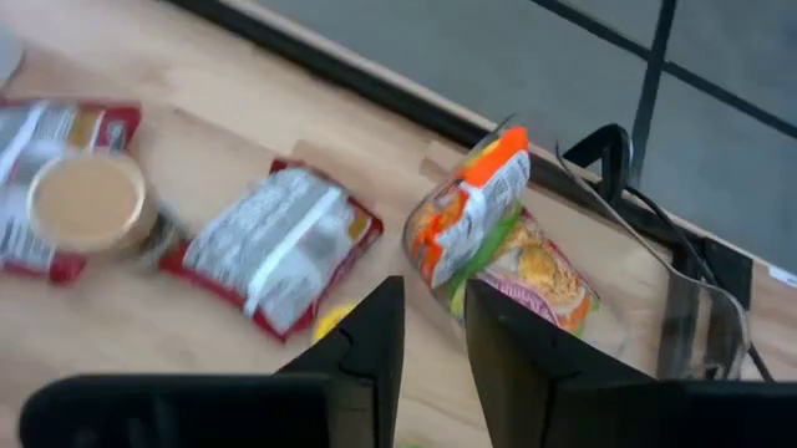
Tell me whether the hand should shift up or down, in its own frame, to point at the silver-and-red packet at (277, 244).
Move the gripper down.
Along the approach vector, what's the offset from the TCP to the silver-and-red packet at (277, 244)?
About 179 millimetres.
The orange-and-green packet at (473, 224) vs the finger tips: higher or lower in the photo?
In the photo, the orange-and-green packet at (473, 224) appears higher than the finger tips.
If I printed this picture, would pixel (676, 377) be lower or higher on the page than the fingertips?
In the picture, pixel (676, 377) appears lower than the fingertips.
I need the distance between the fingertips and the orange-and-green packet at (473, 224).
It measures 173 millimetres.
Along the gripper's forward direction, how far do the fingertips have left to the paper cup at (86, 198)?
Approximately 125 millimetres.
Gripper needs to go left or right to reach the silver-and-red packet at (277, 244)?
That's left.
